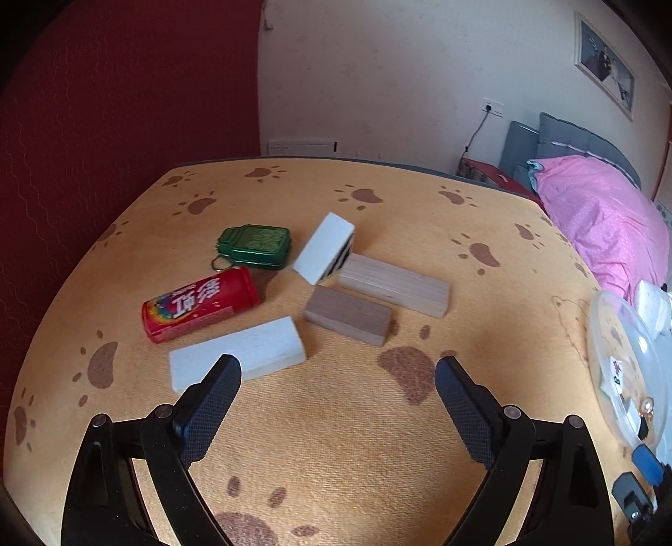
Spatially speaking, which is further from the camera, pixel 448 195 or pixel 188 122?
pixel 188 122

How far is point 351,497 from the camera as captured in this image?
0.352ft

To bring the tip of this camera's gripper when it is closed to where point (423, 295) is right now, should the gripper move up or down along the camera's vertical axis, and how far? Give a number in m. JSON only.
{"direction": "up", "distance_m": 0.027}

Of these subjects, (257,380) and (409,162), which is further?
(409,162)

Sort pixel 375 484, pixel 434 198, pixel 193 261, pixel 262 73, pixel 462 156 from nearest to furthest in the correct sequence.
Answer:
pixel 375 484
pixel 193 261
pixel 434 198
pixel 262 73
pixel 462 156

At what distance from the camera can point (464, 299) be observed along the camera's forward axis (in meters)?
0.213

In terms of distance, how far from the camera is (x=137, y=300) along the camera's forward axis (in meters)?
0.185

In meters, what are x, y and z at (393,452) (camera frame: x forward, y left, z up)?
(0.127, -0.033, -0.098)

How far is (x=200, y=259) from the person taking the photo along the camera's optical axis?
22.5 centimetres

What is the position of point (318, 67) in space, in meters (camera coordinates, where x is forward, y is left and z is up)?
(1.007, 0.095, 1.155)

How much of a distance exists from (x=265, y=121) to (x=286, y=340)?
148.2 centimetres

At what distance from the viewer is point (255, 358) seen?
0.148m

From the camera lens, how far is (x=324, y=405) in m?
0.146

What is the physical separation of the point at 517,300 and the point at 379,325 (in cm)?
16.2

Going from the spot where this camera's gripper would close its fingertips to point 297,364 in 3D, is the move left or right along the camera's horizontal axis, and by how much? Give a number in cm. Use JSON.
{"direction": "left", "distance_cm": 2.6}

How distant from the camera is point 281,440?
0.422 ft

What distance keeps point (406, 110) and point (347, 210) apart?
1313 mm

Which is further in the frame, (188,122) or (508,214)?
(188,122)

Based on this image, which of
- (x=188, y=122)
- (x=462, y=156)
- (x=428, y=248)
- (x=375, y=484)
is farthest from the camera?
(x=462, y=156)

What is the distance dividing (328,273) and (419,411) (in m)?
0.129

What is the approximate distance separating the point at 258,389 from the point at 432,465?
11.8cm

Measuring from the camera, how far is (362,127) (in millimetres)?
1265

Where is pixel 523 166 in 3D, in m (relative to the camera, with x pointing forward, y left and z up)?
(1.141, -1.132, 0.724)

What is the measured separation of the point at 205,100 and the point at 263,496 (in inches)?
34.43

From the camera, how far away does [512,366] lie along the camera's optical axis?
0.167 metres

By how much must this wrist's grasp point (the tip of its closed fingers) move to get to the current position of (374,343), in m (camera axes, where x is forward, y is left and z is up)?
(0.044, -0.026, -0.005)

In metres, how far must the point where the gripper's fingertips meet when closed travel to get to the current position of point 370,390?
0.045
